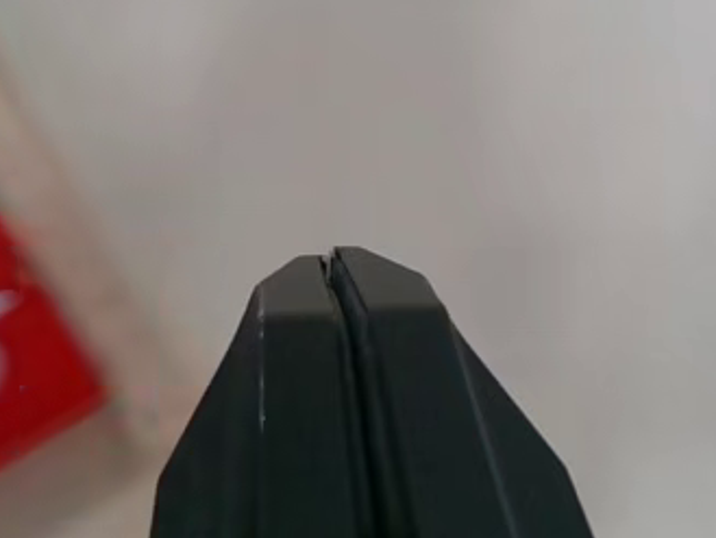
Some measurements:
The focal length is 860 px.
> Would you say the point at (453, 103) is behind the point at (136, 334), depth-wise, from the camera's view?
Yes
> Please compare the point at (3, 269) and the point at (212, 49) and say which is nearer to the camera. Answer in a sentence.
Of the point at (212, 49) and the point at (3, 269), the one nearer the lens is the point at (3, 269).
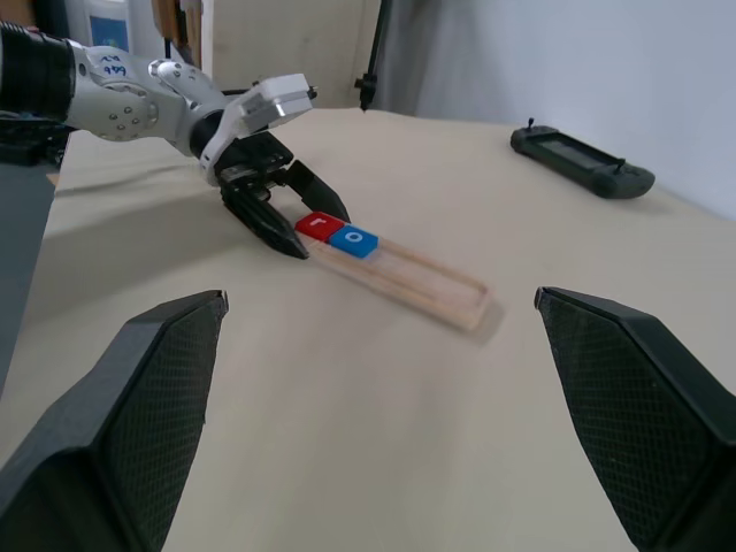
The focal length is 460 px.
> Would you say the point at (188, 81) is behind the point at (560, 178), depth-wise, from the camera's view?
No
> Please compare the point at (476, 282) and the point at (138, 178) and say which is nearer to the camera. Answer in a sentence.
Of the point at (138, 178) and the point at (476, 282), the one nearer the lens is the point at (476, 282).
